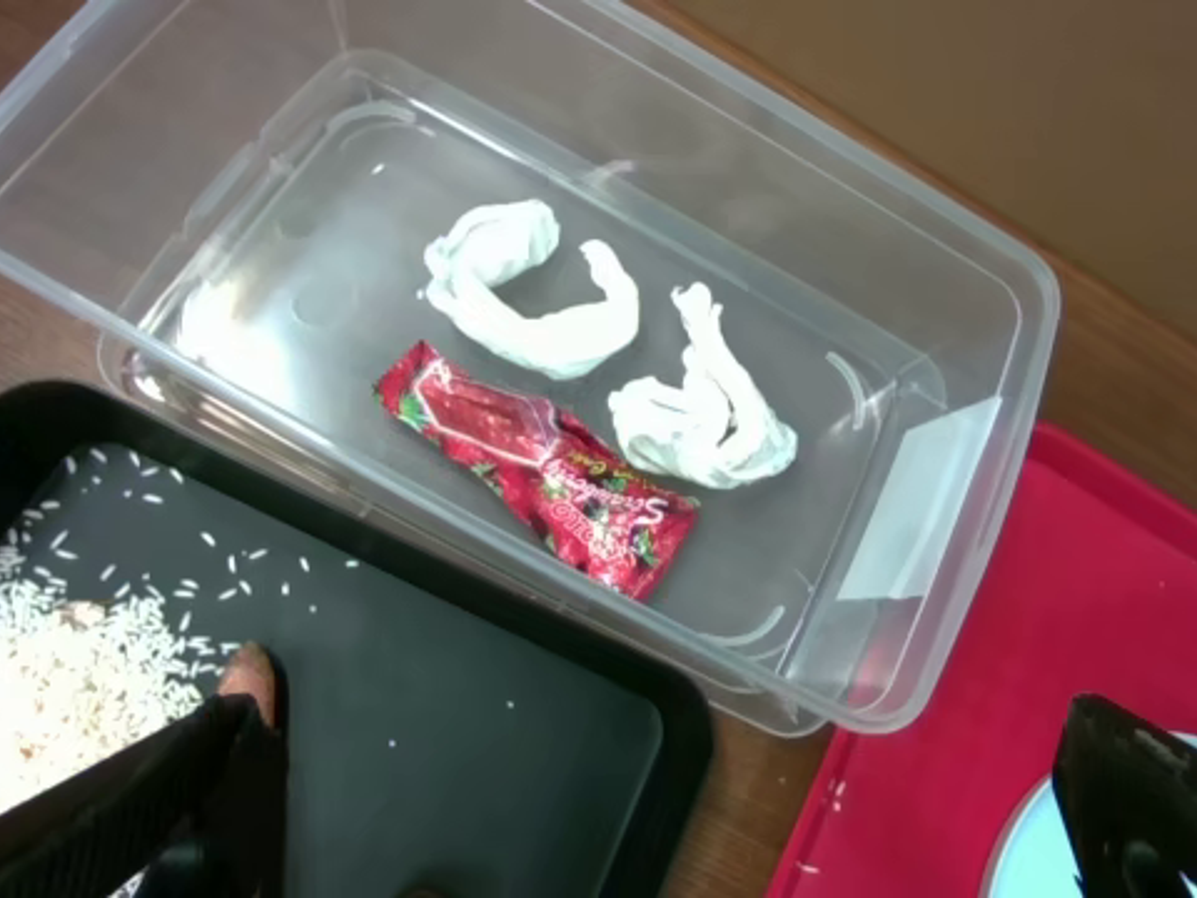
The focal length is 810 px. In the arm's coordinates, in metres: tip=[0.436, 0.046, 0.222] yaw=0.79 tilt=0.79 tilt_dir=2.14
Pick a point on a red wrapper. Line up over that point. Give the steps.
Red wrapper: at (609, 522)
Going straight down, the gripper lands at: (529, 718)
Error right in the image ~ 0.025 m
Error up in the image ~ 0.074 m
Image right, in the arm's axes = (cos(yaw), sin(yaw)) = (cos(0.79), sin(0.79)) = (0.704, 0.710)
Image up, in the arm's axes = (-sin(yaw), cos(yaw)) = (-0.710, 0.704)
Move = error right * image right + error up * image up = 0.025 * (0.704, 0.710) + 0.074 * (-0.710, 0.704) = (-0.035, 0.070) m
Target = tip + move = (0.436, 0.046) + (-0.035, 0.070) = (0.401, 0.116) m
Length of the move = sqrt((-0.035)**2 + 0.070**2) = 0.078 m
Lined up to begin with (within 0.02 m)? 0.078 >= 0.02, so no
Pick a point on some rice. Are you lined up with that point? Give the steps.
Rice: at (38, 682)
Going straight down, the gripper lands at: (529, 718)
Error right in the image ~ -0.169 m
Error up in the image ~ 0.009 m
Image right, in the arm's axes = (cos(yaw), sin(yaw)) = (cos(0.79), sin(0.79)) = (0.704, 0.710)
Image up, in the arm's axes = (-sin(yaw), cos(yaw)) = (-0.710, 0.704)
Move = error right * image right + error up * image up = -0.169 * (0.704, 0.710) + 0.009 * (-0.710, 0.704) = (-0.125, -0.114) m
Target = tip + move = (0.436, 0.046) + (-0.125, -0.114) = (0.311, -0.068) m
Length of the move = sqrt((-0.125)**2 + (-0.114)**2) = 0.169 m
Lined up (within 0.02 m)? 0.169 >= 0.02, so no
